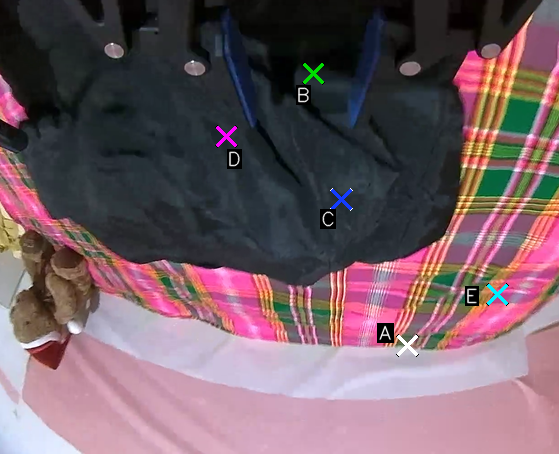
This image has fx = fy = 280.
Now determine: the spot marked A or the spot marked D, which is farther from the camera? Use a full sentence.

Between the spot marked D and the spot marked A, the one that lies farther from the camera is the spot marked A.

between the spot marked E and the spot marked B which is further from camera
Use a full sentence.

Between the spot marked E and the spot marked B, the more distant from the lens is the spot marked E.

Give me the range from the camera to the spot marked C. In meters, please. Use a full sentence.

Along the camera's viewing axis, the spot marked C is 0.173 m out.

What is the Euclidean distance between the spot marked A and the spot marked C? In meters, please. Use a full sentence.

In the real scene, the spot marked A and the spot marked C are separated by 0.604 m, point to point.

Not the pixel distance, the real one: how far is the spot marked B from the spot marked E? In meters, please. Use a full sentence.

distance from the spot marked B to the spot marked E is roughly 0.465 m

